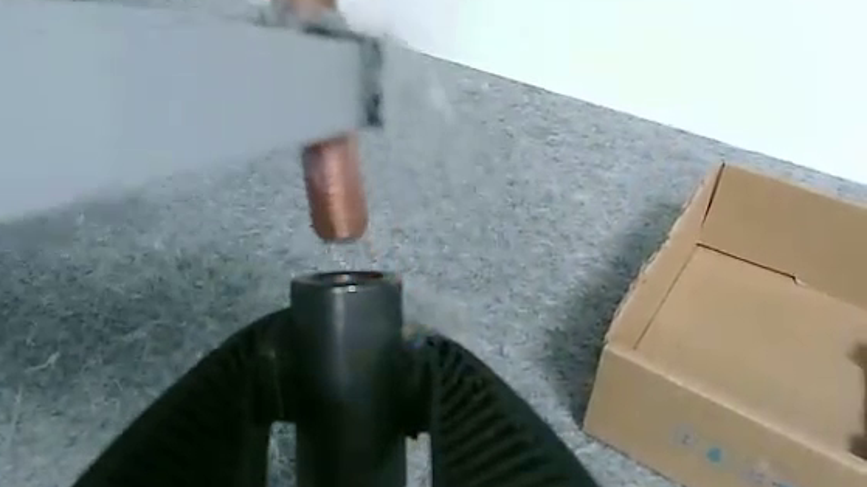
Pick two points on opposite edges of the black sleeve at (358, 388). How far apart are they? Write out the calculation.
Real span ≈ 1.7 cm
Edge pixels: (300, 391), (407, 386)
Span in pixels = √((407 - 300)² + (391 - 386)²) = 107 px
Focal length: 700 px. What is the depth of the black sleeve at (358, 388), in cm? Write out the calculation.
Depth = focal length × real span / span in pixels = 700 × 1.7 / 107 = 11.1 cm
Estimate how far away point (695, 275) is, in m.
0.36
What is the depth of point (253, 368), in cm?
10.8
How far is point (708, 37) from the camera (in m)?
0.45
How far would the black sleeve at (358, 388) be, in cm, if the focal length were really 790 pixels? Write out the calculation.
Depth = focal length × real span / span in pixels = 790 × 1.7 / 107 = 12.6 cm
